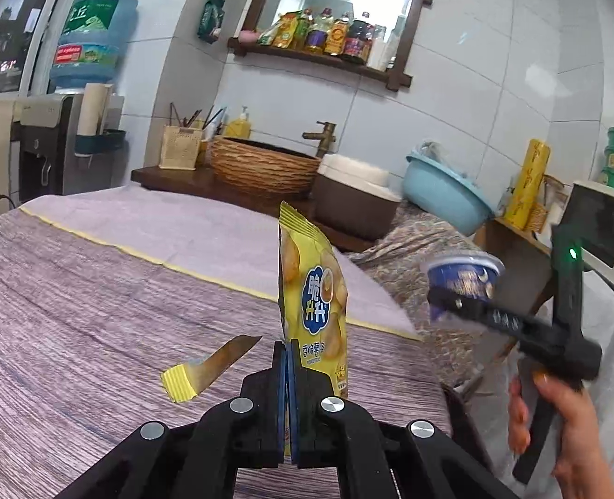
i need the depth for the wooden counter located at 192,180
A) 82.3 centimeters
B) 40.1 centimeters
A
Between the cup located at 465,278 and the brown pot located at 353,199, which is further from where the shot was taken?
A) the cup
B) the brown pot
B
distance camera the spot at pixel 62,305
A) 11.0 centimeters
B) 5.4 centimeters
C) 44.9 centimeters
D) 22.2 centimeters
D
